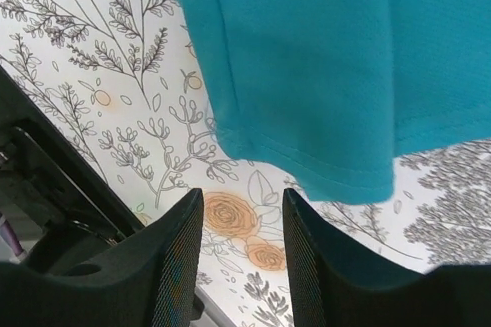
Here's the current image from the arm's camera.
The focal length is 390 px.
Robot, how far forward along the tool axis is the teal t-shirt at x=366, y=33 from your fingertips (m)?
around 0.029 m
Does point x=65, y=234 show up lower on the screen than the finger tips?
yes
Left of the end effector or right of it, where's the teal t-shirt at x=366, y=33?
right
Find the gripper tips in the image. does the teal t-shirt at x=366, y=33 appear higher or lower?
higher
